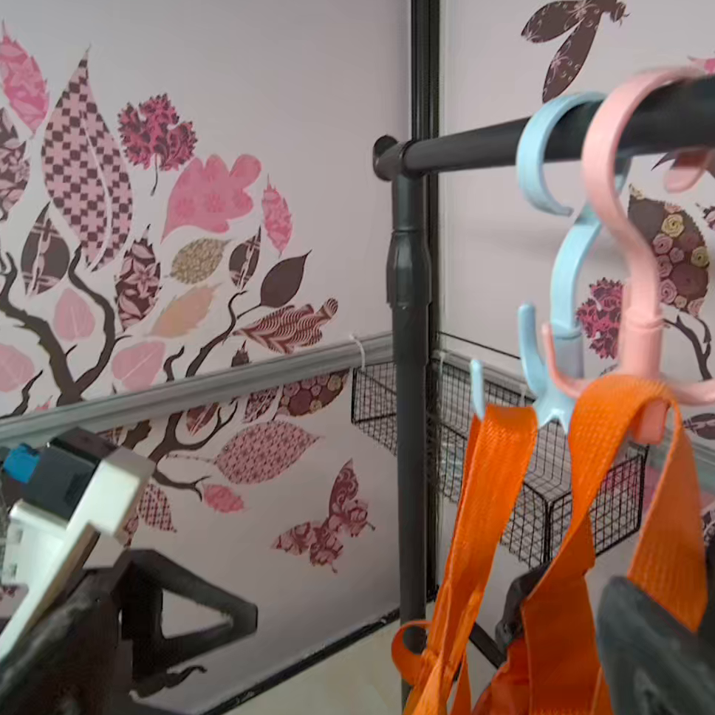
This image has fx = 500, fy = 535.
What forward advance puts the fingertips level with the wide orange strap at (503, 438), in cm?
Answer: ~9.9 cm
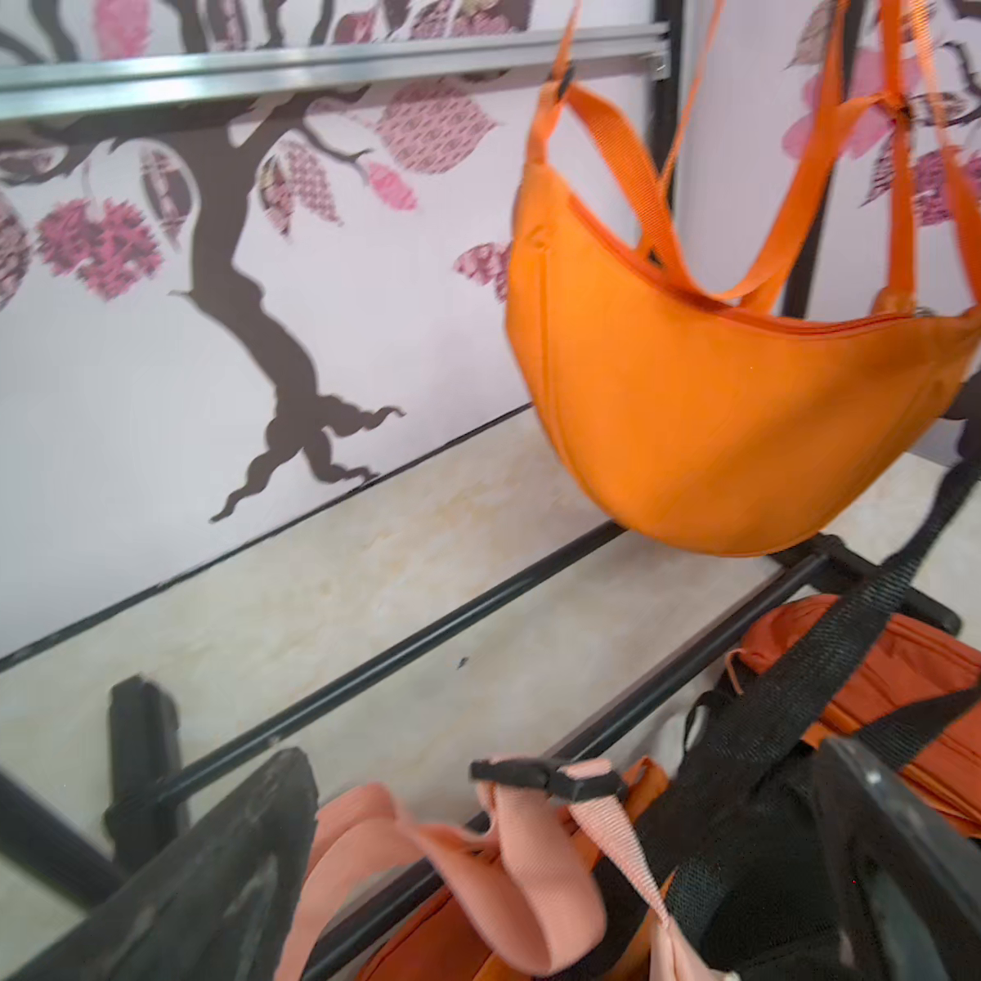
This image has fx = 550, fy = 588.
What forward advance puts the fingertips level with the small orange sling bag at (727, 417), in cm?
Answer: ~26.6 cm
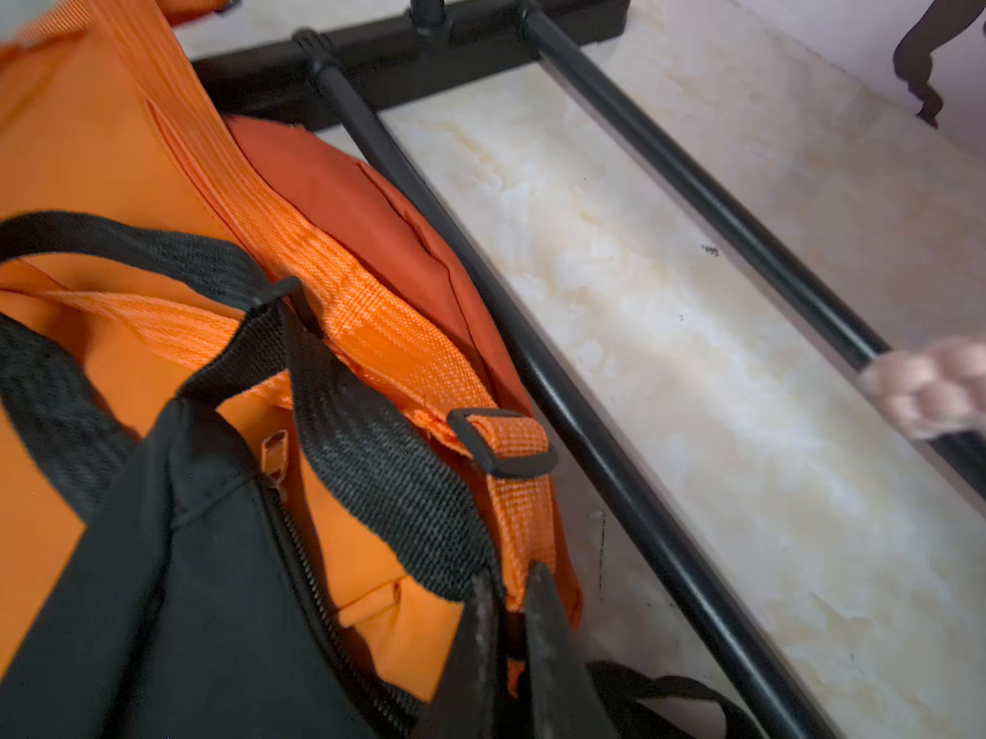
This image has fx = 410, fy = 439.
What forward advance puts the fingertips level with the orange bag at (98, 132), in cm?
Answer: ~13.4 cm
